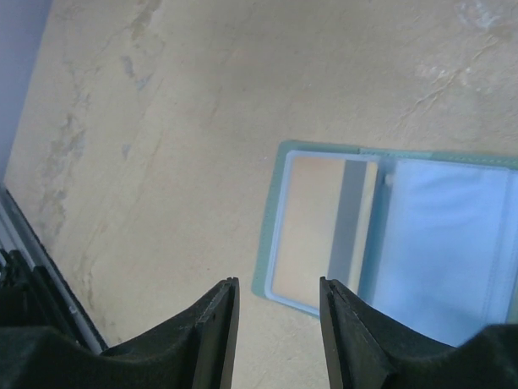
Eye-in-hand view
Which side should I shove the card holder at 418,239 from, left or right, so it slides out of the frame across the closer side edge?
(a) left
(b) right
(a)
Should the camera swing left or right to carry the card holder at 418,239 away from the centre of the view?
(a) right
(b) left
(b)
